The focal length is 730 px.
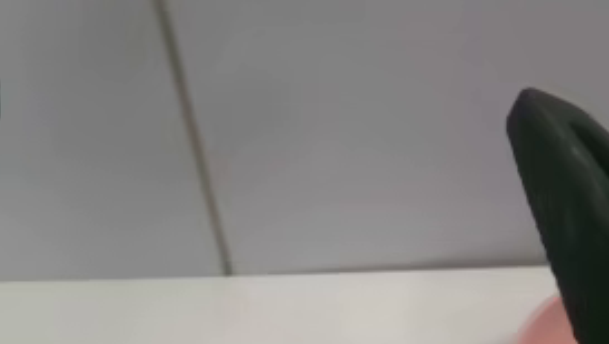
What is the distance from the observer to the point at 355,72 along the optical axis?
36.1cm

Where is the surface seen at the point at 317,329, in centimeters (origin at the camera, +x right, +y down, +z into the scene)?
(0.6, 9.7, 45.9)

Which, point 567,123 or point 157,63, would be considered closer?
point 567,123

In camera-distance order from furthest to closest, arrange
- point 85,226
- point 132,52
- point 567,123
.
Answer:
point 85,226 > point 132,52 > point 567,123

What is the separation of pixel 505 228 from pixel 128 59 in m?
0.248

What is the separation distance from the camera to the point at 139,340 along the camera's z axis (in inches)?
18.00

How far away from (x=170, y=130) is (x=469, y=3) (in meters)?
0.163

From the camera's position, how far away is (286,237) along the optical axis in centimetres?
45.8

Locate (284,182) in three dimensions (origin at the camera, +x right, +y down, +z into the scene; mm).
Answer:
(-13, 6, 418)

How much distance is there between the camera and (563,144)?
110 mm

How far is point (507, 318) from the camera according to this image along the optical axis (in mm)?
458

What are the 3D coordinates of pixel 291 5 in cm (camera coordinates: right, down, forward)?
(-0.7, -7.6, 33.0)

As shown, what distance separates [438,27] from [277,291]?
8.29 inches

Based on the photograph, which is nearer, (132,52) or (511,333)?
(132,52)

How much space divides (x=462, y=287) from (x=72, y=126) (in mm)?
258

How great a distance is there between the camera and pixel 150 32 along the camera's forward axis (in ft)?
1.106

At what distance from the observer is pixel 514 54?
357 mm

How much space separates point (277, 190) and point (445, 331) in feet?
0.433

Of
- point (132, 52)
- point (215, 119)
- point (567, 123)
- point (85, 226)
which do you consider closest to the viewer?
point (567, 123)

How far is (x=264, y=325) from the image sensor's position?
46.1 centimetres

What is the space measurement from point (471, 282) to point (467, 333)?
3.6 cm

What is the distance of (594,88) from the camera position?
1.232 ft
